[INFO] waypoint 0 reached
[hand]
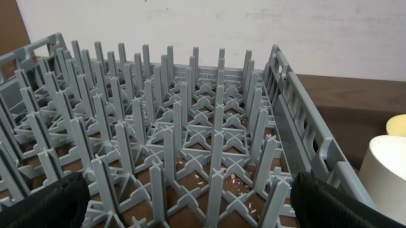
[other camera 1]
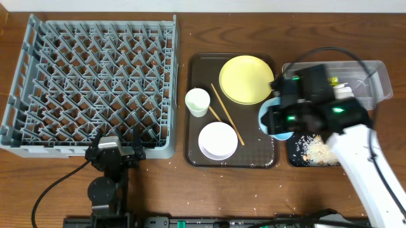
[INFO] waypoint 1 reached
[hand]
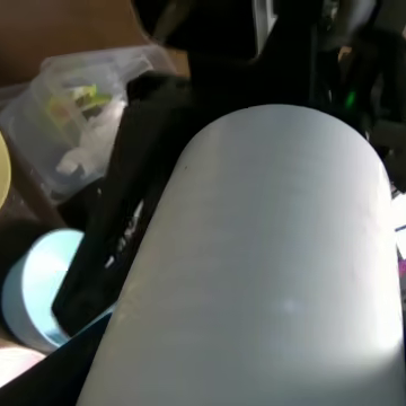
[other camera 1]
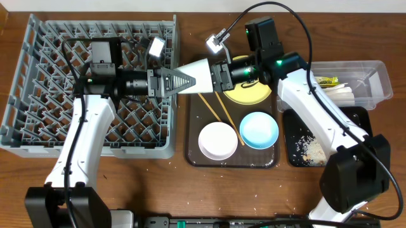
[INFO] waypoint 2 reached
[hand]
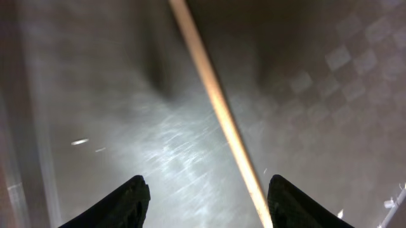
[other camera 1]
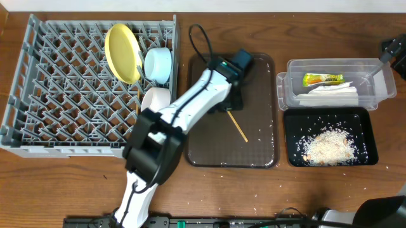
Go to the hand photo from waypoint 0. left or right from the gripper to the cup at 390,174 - Right
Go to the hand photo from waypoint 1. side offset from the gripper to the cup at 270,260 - 5 mm right
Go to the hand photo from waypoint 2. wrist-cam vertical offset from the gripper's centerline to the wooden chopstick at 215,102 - 22 mm up
